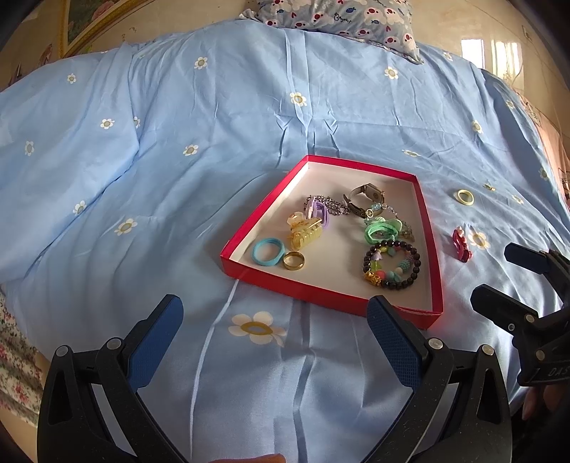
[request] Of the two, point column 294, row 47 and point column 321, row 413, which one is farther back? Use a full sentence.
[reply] As for point column 294, row 47 and point column 321, row 413, the farther away is point column 294, row 47.
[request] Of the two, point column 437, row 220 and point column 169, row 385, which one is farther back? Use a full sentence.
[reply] As for point column 437, row 220 and point column 169, row 385, the farther away is point column 437, row 220.
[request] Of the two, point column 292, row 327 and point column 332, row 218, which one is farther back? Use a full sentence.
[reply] As for point column 292, row 327 and point column 332, row 218, the farther away is point column 332, row 218.
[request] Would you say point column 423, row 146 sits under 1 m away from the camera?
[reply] Yes.
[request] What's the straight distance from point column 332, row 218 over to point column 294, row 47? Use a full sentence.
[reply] Measured point to point, point column 332, row 218 and point column 294, row 47 are 0.551 m apart.
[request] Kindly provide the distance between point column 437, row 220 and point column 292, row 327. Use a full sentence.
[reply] The actual distance between point column 437, row 220 and point column 292, row 327 is close to 0.265 m.
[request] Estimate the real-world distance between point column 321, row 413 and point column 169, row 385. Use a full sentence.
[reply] Between point column 321, row 413 and point column 169, row 385, the distance is 0.113 m.
